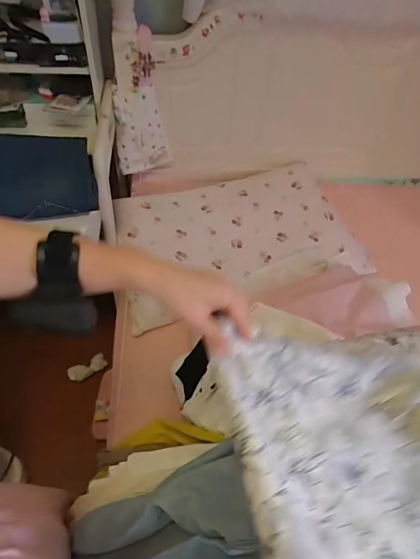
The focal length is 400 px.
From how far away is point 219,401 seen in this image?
2.450 ft

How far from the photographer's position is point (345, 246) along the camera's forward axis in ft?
3.601

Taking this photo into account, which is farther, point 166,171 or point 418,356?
point 166,171

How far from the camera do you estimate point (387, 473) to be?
0.449 metres

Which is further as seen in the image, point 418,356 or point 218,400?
point 218,400

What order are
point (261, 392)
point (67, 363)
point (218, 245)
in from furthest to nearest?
1. point (67, 363)
2. point (218, 245)
3. point (261, 392)

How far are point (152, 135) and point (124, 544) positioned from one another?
1.005 meters

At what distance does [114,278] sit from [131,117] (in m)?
0.886

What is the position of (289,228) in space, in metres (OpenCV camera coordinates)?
(0.227, -0.147, 1.136)

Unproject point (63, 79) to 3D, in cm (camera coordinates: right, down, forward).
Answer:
(-40.5, -55.5, 110.0)

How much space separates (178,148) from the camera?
123.7 cm

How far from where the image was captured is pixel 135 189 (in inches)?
52.23

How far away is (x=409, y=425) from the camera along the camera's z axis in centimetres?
48.4

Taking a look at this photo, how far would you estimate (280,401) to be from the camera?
42.1 centimetres

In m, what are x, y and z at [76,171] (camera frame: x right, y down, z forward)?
(-0.287, -0.232, 0.851)

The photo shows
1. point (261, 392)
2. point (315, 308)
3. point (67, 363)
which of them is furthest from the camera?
point (67, 363)

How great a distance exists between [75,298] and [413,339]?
519mm

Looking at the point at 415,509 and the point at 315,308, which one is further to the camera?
the point at 315,308

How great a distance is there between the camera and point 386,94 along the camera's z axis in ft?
3.700

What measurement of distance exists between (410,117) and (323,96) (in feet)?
0.900

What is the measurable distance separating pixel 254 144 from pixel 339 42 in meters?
0.354

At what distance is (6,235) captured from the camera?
34.6cm

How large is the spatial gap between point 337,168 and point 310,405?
40.75 inches
